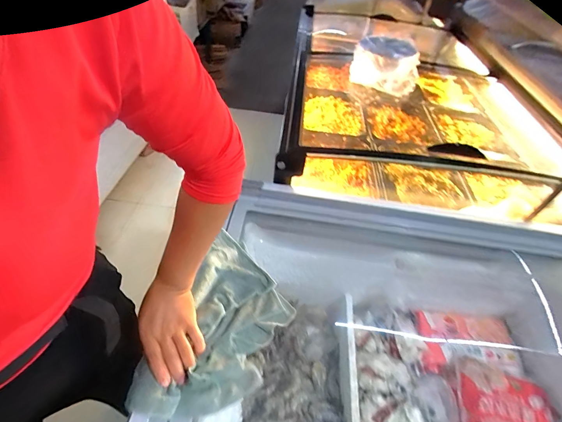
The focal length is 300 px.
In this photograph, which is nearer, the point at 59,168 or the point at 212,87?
the point at 59,168

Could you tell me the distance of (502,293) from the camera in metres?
0.806

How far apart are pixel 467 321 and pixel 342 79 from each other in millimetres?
1138

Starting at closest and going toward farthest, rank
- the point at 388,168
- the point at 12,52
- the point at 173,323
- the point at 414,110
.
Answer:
1. the point at 12,52
2. the point at 173,323
3. the point at 388,168
4. the point at 414,110

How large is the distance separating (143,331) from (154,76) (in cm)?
36.0

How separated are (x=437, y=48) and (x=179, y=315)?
7.926 feet

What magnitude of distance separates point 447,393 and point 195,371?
0.584m

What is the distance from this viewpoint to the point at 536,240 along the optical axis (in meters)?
0.695

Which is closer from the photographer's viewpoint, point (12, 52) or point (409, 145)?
point (12, 52)

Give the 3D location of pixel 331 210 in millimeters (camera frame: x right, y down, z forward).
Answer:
(122, 0, 738)

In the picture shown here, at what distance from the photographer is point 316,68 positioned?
1.500 m

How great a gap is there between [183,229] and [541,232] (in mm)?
791

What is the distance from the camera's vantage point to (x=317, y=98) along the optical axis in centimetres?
129.8

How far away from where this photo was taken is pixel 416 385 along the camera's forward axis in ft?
2.283

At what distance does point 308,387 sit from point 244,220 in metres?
0.449

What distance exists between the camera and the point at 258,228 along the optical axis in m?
0.742

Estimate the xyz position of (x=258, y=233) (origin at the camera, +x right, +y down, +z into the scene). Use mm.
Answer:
(-54, 54, 746)

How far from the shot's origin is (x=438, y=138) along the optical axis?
1.156 metres

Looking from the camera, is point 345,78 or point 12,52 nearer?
point 12,52

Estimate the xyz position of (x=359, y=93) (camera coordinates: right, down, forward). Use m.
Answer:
(0.353, -0.530, 1.360)

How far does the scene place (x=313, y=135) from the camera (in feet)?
3.429

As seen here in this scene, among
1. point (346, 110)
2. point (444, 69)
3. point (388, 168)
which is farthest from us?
point (444, 69)

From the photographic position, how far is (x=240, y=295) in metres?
0.542
